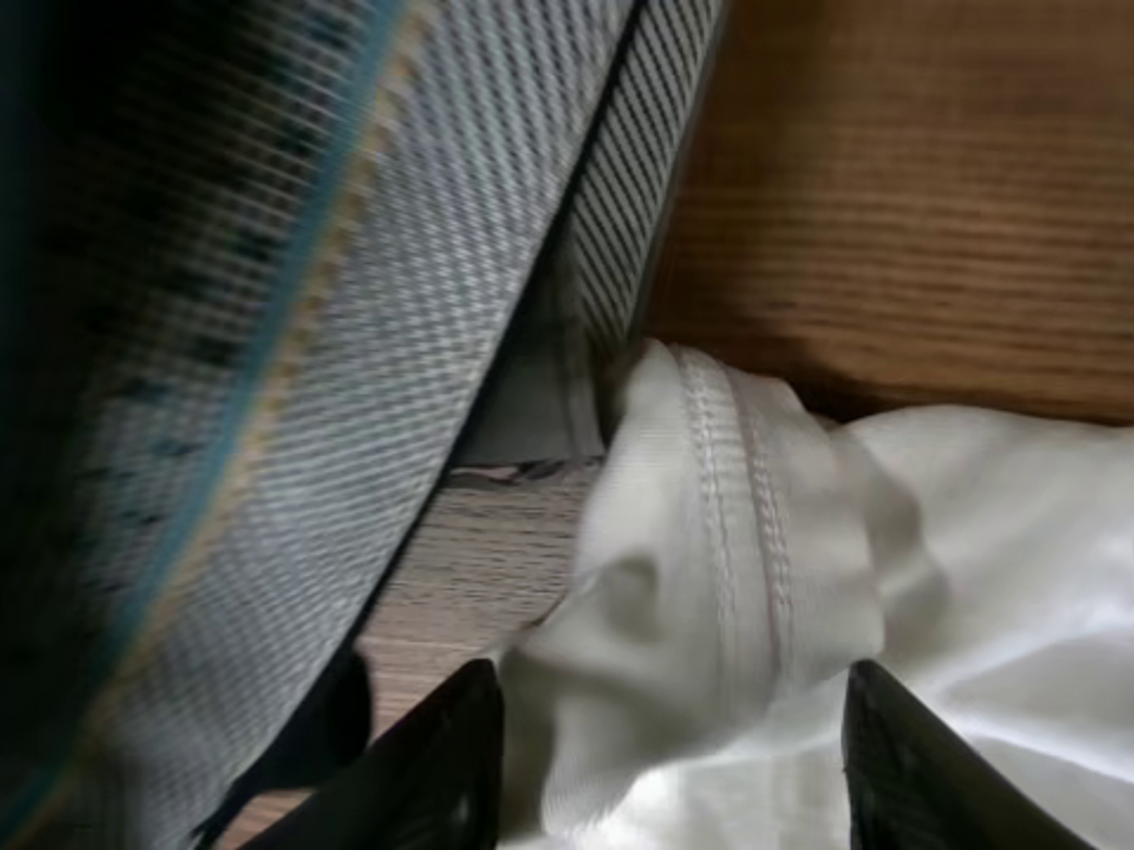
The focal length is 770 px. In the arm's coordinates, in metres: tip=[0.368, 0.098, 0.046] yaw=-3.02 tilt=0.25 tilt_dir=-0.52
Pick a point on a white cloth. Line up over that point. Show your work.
White cloth: at (979, 546)
Going straight down, the gripper lands at: (698, 618)
Error right in the picture ≈ 0.044 m
Error up in the picture ≈ 0.003 m
Picture right, in the arm's axes = (cos(yaw), sin(yaw)) = (cos(-3.02), sin(-3.02)) = (-0.993, -0.121)
Picture up, in the arm's axes = (-sin(yaw), cos(yaw)) = (0.121, -0.993)
Move = error right × picture right + error up × picture up = 0.044 × (-0.993, -0.121) + 0.003 × (0.121, -0.993) = (-0.043, -0.008) m
Goal = tip + move = (0.368, 0.098) + (-0.043, -0.008) = (0.325, 0.090) m
Length of the move = √((-0.043)² + (-0.008)²) = 0.044 m
Lined up to begin with (within 0.02 m)? 0.044 ≥ 0.02, so no
